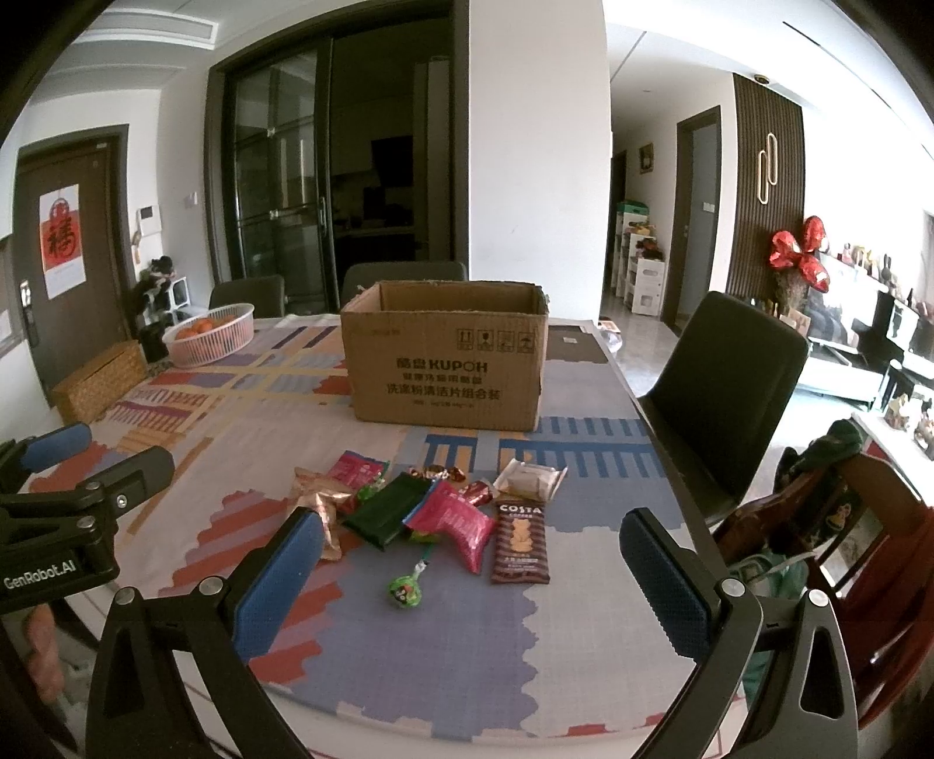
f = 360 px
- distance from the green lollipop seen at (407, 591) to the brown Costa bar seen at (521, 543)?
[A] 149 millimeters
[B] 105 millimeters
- [B] 105 millimeters
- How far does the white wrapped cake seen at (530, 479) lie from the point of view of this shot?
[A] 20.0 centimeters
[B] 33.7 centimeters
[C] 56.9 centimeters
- [B] 33.7 centimeters
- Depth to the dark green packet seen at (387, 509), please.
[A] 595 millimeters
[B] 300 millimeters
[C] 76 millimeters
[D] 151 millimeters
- [B] 300 millimeters
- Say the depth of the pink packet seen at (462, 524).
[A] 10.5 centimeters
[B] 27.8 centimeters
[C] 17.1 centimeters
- [B] 27.8 centimeters
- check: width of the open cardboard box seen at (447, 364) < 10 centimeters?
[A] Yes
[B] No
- [B] No
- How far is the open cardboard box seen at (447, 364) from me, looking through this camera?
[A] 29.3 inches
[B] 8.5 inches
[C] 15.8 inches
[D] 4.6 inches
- [C] 15.8 inches
